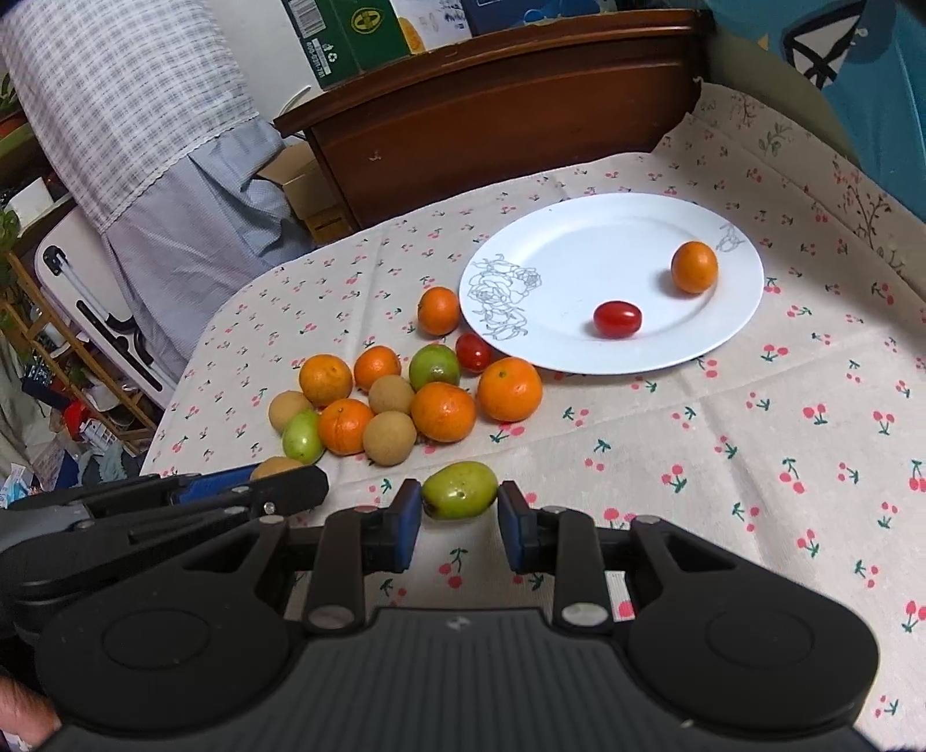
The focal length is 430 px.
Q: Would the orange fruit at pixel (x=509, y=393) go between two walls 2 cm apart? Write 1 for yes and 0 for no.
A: 0
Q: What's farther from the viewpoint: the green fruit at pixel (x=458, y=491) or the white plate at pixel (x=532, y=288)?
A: The white plate.
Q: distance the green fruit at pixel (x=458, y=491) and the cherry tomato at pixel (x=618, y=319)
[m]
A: 0.132 m.
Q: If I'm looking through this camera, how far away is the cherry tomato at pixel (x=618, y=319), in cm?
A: 21.4 cm.
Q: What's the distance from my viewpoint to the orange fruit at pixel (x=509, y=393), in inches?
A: 8.1 in.
